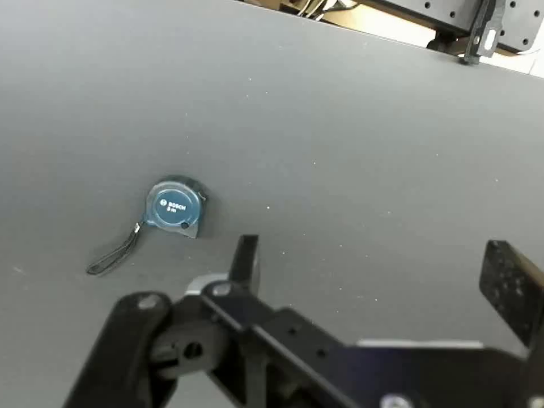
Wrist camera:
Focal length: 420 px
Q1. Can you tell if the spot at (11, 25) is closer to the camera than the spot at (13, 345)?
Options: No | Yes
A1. Yes

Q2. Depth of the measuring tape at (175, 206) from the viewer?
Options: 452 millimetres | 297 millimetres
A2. 452 millimetres

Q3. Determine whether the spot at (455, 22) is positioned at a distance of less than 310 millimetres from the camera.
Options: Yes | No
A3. No

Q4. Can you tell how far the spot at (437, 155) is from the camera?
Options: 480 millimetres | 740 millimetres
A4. 480 millimetres

